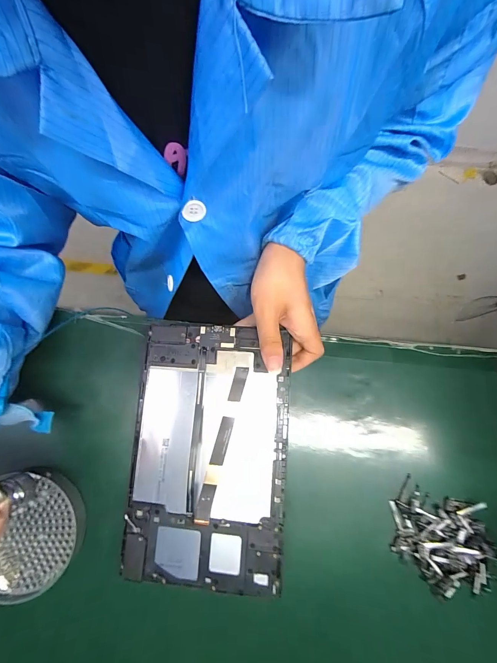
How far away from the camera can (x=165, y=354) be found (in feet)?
1.034

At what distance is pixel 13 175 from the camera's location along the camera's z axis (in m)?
0.266

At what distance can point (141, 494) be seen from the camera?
0.294 meters

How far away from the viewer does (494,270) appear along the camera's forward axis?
135.3cm

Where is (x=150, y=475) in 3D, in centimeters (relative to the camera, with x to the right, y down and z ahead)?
(-9.6, 14.1, 29.8)

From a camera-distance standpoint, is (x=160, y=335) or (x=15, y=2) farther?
(x=160, y=335)

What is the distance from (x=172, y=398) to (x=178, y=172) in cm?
20.4

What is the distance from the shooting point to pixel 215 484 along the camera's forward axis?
0.291m

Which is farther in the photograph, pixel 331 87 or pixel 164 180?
pixel 164 180

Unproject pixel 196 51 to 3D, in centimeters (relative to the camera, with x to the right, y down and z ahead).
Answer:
(-2.6, -14.2, 15.5)

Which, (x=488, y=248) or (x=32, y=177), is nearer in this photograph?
(x=32, y=177)

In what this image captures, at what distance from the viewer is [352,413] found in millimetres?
342

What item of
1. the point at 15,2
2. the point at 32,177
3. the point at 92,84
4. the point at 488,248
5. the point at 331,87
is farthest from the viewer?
the point at 488,248

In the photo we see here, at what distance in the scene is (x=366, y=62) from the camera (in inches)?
7.09

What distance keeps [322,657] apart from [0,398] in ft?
1.571

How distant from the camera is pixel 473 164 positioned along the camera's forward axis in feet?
4.048

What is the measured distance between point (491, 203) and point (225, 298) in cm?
160.1

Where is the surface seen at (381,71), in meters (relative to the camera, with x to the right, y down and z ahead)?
(0.080, -0.158, 0.186)

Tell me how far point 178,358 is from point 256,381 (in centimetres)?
8.4

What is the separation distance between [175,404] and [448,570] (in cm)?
32.1

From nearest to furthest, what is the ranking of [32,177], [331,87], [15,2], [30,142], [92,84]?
[15,2] < [92,84] < [331,87] < [30,142] < [32,177]

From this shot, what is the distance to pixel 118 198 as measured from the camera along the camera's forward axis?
9.40 inches

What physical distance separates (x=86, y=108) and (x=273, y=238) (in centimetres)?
17.2
